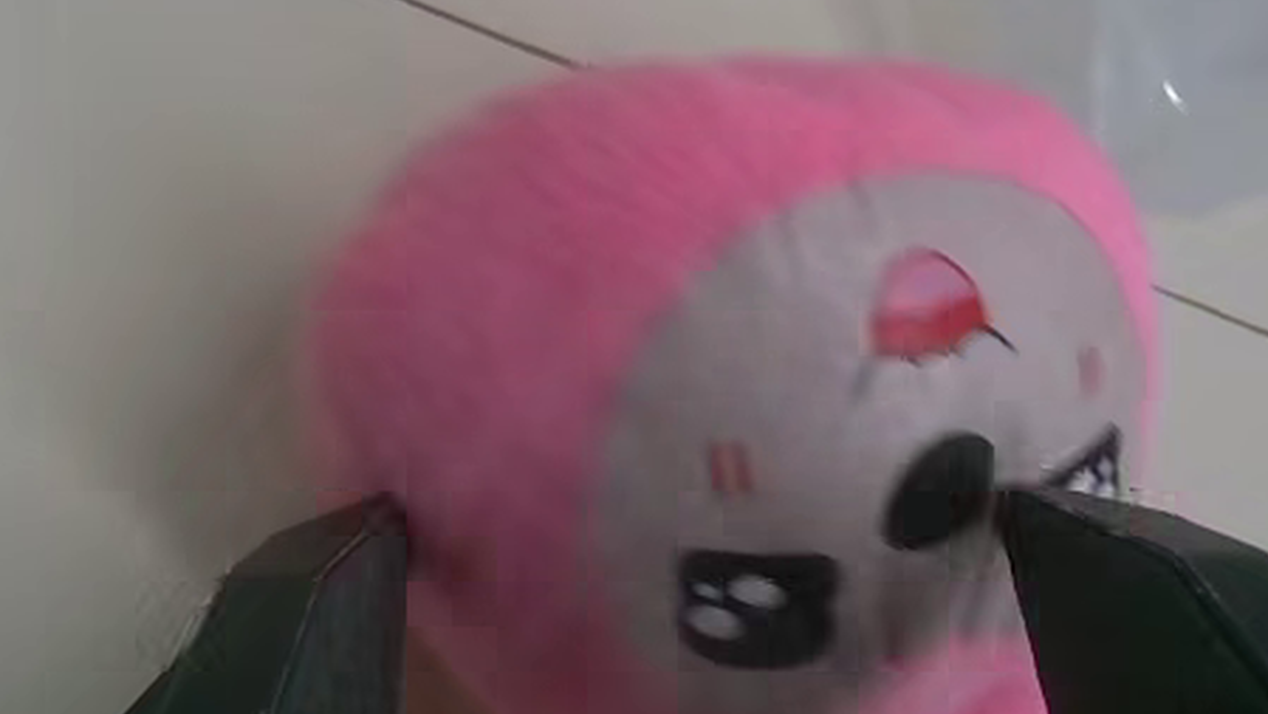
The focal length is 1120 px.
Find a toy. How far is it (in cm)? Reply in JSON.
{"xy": [772, 506], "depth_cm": 8.9}
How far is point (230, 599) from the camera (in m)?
0.075
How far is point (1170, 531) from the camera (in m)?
0.082
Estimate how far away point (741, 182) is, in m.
0.089
